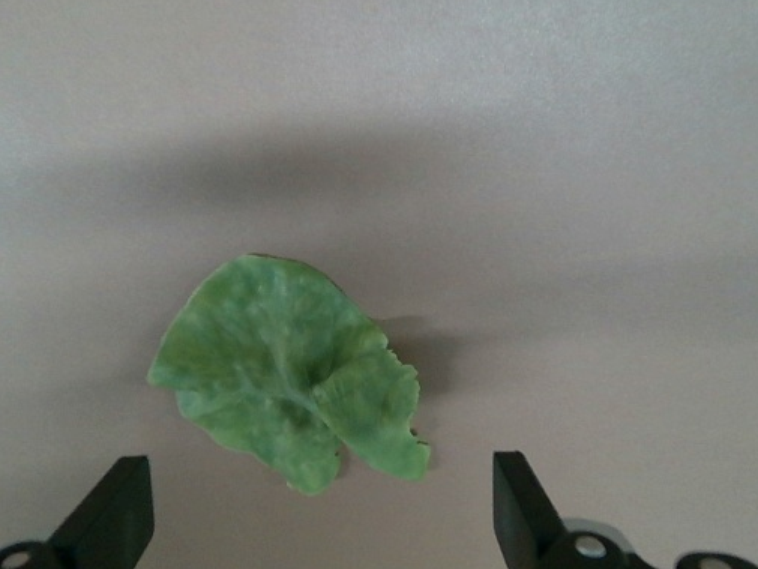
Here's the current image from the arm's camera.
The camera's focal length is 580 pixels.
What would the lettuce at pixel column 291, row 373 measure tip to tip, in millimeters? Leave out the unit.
130
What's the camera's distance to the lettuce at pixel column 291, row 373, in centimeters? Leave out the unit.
25.4
